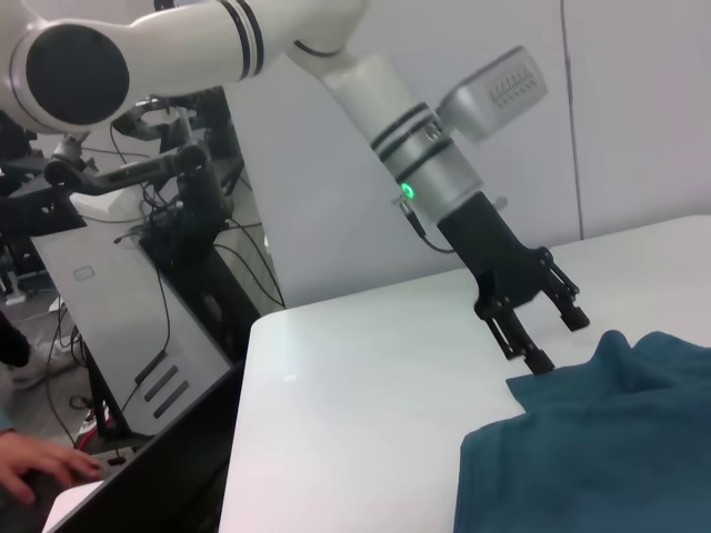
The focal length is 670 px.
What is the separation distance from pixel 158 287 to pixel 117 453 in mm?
512

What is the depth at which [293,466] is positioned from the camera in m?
0.572

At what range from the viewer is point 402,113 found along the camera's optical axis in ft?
1.674

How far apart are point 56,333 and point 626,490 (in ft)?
9.137

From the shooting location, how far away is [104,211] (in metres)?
1.685

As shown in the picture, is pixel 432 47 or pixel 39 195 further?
pixel 39 195

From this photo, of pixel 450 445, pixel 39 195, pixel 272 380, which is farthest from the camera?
pixel 39 195

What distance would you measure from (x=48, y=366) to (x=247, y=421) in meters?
2.359

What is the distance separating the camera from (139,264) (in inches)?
69.65

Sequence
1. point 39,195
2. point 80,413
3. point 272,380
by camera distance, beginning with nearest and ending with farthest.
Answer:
point 272,380 → point 39,195 → point 80,413

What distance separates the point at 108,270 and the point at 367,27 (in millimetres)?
1254

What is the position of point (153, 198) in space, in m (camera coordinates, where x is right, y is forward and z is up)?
(-0.526, 1.708, 0.180)

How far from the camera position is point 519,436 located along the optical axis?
1.732 feet

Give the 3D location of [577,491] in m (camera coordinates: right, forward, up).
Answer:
(0.150, 0.473, -0.155)

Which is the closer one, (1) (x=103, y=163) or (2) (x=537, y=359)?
(2) (x=537, y=359)

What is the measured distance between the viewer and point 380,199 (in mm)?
837

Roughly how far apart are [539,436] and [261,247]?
60.47 inches

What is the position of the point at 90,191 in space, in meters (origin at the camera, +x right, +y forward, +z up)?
(-0.610, 1.524, 0.175)

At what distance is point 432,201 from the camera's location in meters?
0.517

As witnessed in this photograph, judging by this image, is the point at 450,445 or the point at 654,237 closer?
the point at 450,445

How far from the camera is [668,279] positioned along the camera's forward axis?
2.350 feet

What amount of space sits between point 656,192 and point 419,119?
460mm

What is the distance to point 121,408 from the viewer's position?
1.939 meters
